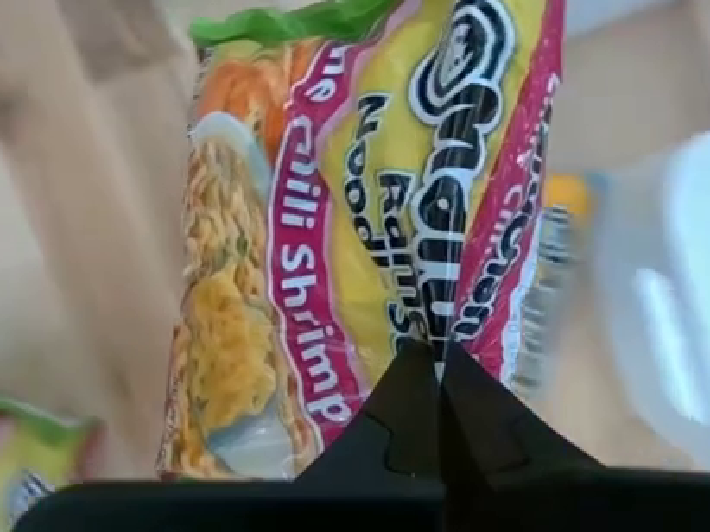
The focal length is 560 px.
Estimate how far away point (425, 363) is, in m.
0.093
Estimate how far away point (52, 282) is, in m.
0.231
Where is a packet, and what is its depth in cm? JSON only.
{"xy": [365, 201], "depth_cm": 11.2}
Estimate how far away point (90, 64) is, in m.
0.228
